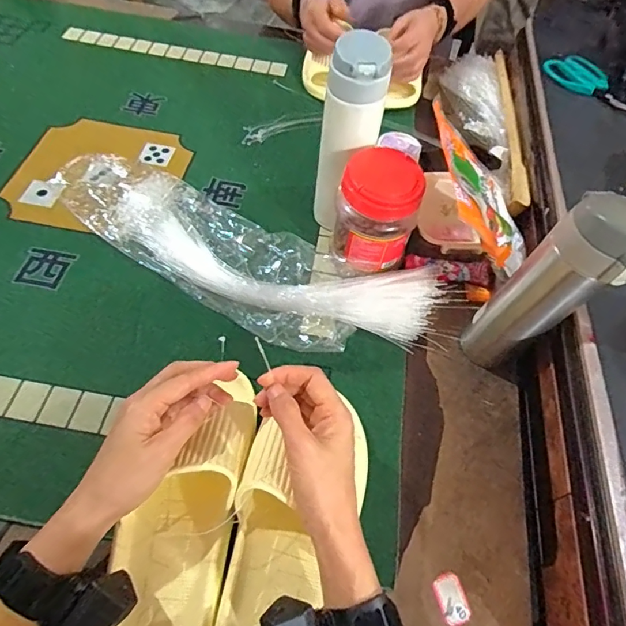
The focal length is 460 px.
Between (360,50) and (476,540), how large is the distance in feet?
1.55

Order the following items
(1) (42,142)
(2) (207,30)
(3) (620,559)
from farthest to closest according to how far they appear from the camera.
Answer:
(2) (207,30)
(1) (42,142)
(3) (620,559)

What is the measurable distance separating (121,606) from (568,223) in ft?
1.50

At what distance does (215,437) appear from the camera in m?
0.39

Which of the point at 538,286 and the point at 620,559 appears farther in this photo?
the point at 538,286

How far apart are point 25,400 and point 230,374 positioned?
0.22m

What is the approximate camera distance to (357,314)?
0.52 metres

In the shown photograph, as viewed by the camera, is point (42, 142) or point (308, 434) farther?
point (42, 142)

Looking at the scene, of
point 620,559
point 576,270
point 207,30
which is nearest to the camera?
point 620,559

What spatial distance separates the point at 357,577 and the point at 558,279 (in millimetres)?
298

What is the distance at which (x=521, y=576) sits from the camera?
416mm

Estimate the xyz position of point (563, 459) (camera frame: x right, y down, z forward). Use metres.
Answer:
(0.228, 0.134, 0.422)

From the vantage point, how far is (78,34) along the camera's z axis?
2.628 feet

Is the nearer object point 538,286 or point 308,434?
point 308,434

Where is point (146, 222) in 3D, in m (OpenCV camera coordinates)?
(-0.199, -0.109, 0.555)

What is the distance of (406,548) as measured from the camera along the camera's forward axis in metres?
0.42

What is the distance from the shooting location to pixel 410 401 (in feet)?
1.62

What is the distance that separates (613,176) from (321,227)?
0.36m

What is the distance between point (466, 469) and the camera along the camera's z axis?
0.46 metres

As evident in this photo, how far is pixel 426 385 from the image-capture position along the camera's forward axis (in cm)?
50.5

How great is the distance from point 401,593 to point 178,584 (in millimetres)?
187

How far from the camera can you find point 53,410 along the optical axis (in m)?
0.45

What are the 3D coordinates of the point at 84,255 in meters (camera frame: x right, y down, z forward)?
(-0.272, -0.069, 0.551)
